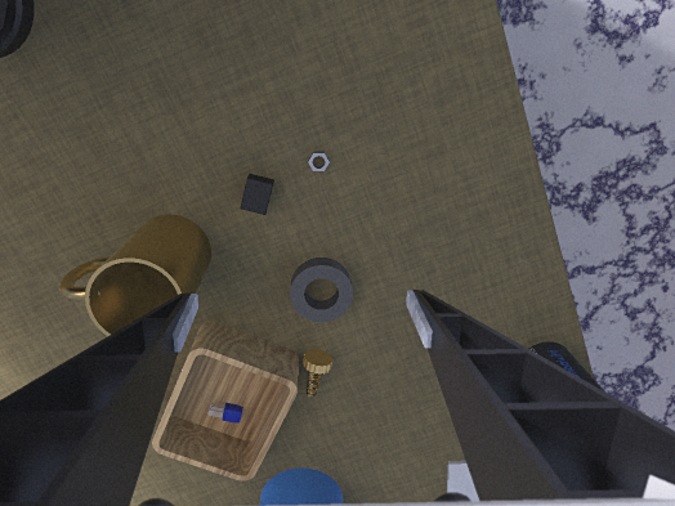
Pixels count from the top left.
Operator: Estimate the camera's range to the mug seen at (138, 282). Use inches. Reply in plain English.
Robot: From the viewpoint of this photo, the mug seen at (138, 282) is 17 inches away.
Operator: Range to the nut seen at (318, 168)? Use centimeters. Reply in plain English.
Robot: The range from the camera to the nut seen at (318, 168) is 42 centimeters.
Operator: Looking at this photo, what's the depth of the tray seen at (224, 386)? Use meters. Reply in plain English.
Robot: The tray seen at (224, 386) is at a depth of 0.50 meters.
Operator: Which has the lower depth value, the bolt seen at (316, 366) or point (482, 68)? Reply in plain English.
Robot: In this photo, of the bolt seen at (316, 366) and point (482, 68), the one closer to the camera is point (482, 68).
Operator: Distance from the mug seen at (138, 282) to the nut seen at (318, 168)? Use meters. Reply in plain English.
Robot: The Euclidean distance from the nut seen at (318, 168) to the mug seen at (138, 282) measures 0.19 meters.
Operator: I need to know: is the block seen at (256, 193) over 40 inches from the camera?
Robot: no
